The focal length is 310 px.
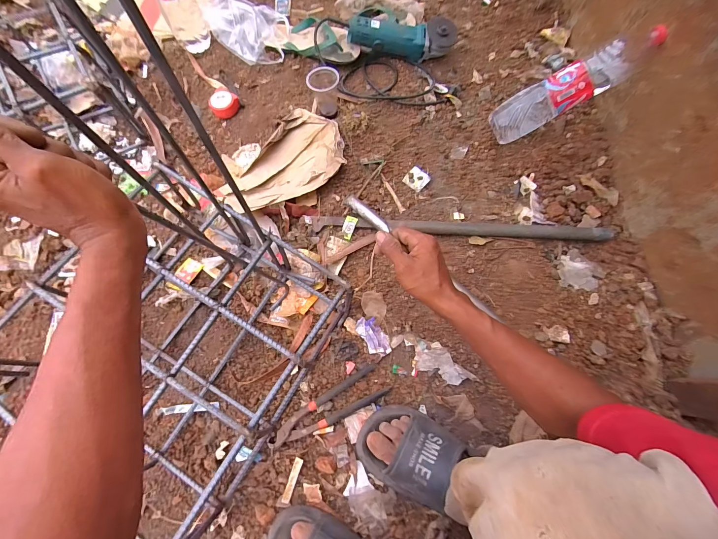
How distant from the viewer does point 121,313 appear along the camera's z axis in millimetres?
233

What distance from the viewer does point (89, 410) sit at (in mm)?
199

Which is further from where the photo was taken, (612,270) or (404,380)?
(612,270)

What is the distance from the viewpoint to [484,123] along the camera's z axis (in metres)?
0.775

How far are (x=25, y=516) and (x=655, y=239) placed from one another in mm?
911

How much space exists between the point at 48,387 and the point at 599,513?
0.304 meters

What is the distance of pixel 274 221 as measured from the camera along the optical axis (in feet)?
2.193

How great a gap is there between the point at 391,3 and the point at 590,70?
21.53 inches

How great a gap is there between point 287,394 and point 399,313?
25.2 cm

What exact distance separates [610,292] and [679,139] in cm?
30.4

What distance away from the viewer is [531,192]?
71.0cm

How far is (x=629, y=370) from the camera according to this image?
1.855 ft

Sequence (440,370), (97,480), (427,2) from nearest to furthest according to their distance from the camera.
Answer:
1. (97,480)
2. (440,370)
3. (427,2)

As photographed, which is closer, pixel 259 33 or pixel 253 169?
pixel 253 169

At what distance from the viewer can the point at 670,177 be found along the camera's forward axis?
0.590 meters

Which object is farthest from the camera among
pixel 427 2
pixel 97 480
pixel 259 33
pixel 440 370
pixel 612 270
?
pixel 427 2

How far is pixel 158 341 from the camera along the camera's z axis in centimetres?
59.4

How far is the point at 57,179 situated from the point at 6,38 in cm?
99.6

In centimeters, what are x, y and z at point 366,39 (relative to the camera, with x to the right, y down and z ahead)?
(1.9, -55.9, 76.6)

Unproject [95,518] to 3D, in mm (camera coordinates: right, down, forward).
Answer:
(-151, 143, 180)

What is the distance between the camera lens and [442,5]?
0.890 m

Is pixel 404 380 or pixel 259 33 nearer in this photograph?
pixel 404 380

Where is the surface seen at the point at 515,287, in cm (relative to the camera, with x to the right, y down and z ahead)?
(31.1, 3.7, 62.6)
